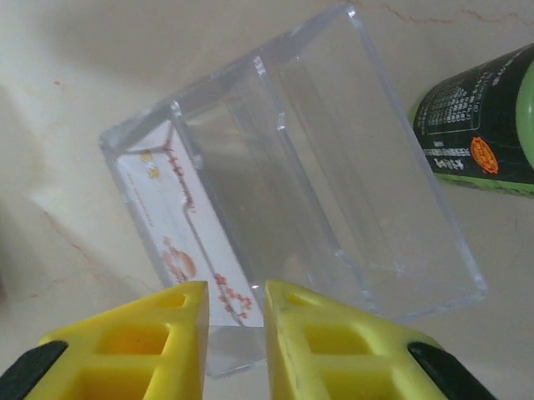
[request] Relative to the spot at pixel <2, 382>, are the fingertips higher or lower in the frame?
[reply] The fingertips are higher in the frame.
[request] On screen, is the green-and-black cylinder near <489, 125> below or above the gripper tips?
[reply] The green-and-black cylinder near <489, 125> appears above the gripper tips in the picture.
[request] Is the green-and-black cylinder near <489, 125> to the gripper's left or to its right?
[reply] Pretty sure it's right.
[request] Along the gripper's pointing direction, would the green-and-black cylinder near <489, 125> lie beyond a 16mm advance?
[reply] Yes
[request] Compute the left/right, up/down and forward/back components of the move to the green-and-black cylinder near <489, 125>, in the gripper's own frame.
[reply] Go 74mm right, 30mm up and 39mm forward.
